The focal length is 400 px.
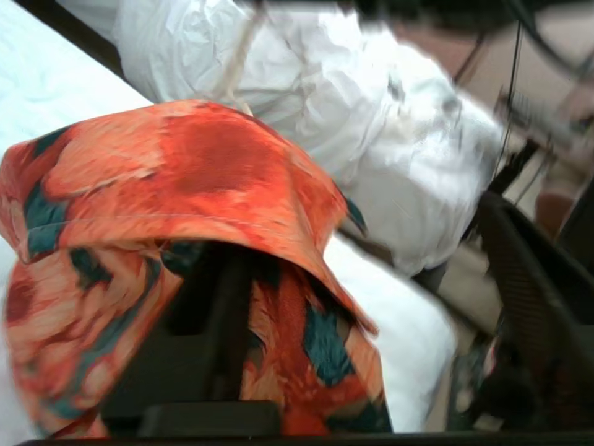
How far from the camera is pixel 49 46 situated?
779 mm

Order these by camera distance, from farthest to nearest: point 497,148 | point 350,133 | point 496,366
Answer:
1. point 497,148
2. point 350,133
3. point 496,366

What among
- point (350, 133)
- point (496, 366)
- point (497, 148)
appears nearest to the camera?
point (496, 366)

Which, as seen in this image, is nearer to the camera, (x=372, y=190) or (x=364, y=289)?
(x=364, y=289)

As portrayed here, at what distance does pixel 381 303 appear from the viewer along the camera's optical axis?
0.578 m

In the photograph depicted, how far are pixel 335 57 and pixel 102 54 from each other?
35.77 inches

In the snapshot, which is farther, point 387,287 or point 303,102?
point 303,102

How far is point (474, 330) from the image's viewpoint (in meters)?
1.460

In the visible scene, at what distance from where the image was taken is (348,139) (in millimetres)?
1050

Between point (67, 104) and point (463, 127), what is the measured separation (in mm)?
1144

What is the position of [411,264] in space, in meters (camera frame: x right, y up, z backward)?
(0.354, -0.128, -1.212)

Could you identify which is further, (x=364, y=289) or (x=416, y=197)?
(x=416, y=197)

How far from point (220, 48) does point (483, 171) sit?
869mm

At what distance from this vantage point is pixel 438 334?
0.600m

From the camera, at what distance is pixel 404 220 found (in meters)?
1.124

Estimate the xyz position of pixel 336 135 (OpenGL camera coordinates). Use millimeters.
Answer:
(106, 230, -1052)

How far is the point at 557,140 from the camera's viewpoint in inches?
43.29

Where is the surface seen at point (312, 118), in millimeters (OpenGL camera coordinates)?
(41, 273, -1050)

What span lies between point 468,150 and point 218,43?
2.665ft

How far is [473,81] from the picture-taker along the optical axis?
146.99 inches

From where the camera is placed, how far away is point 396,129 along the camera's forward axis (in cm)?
108.6

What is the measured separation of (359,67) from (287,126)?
0.256 metres

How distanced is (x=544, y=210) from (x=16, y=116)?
154.4 centimetres
